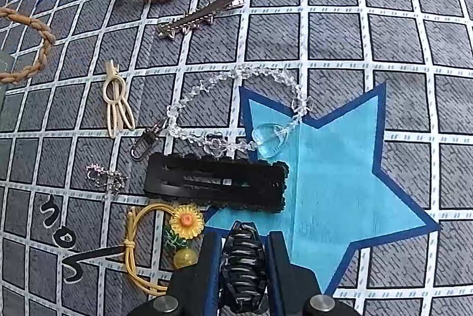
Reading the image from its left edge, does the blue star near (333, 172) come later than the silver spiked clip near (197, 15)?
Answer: yes
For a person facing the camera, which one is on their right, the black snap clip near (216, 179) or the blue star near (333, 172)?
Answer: the black snap clip
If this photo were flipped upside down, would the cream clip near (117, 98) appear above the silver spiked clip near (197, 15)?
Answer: yes
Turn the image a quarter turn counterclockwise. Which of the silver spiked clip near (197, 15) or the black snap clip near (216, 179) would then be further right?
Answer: the black snap clip
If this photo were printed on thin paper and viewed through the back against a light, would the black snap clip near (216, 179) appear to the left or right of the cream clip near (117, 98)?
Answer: left
